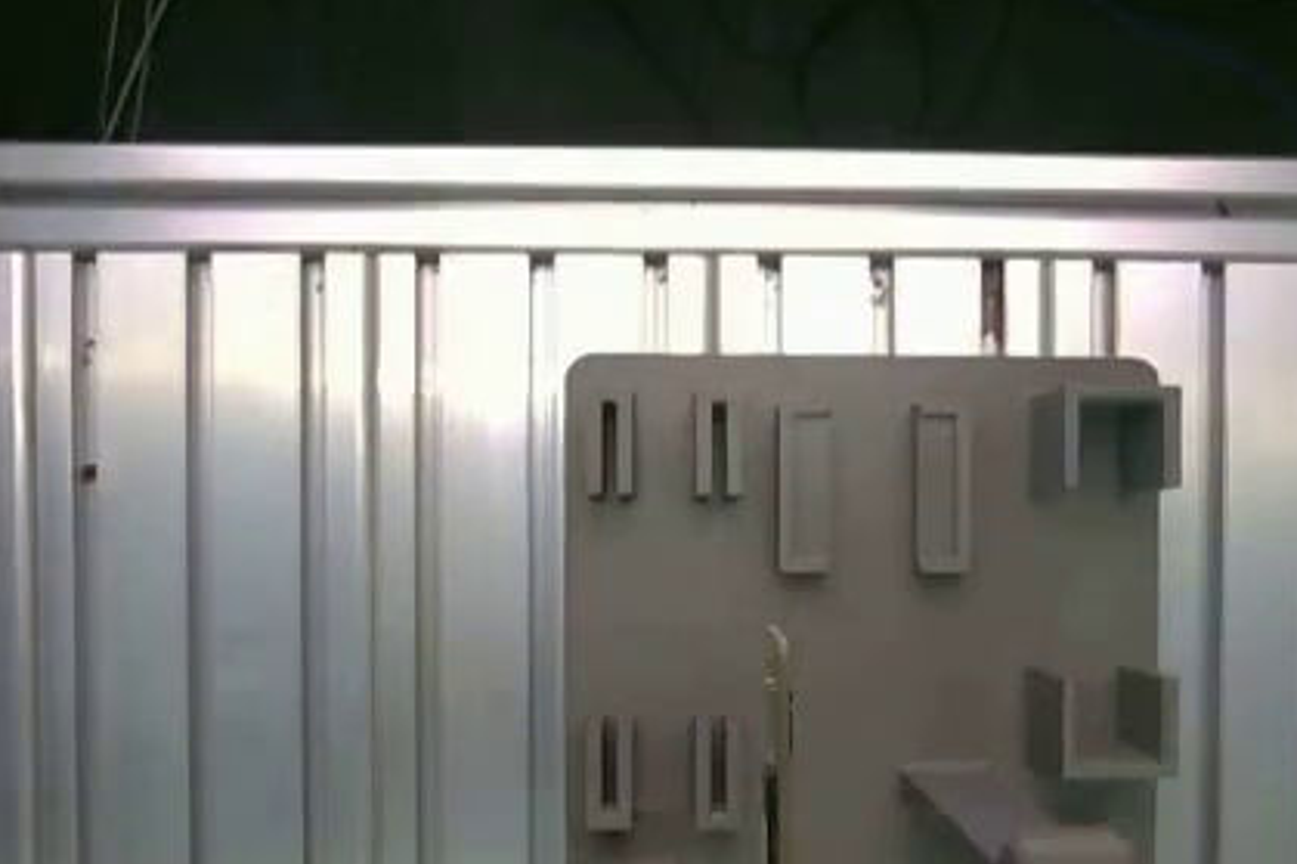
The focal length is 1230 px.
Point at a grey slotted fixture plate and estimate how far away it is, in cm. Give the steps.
Location: (942, 524)
Edge pixels: (568, 668), (1156, 673)
Span in the image = √((1156 - 568)² + (673 - 668)²) = 588 px
Physical span ≈ 19.8 cm
Depth = focal length · physical span / span in the image = 1230 · 19.8 / 588 = 41.4 cm
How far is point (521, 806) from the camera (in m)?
0.43
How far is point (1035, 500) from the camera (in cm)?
42.8
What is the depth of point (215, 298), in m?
0.42
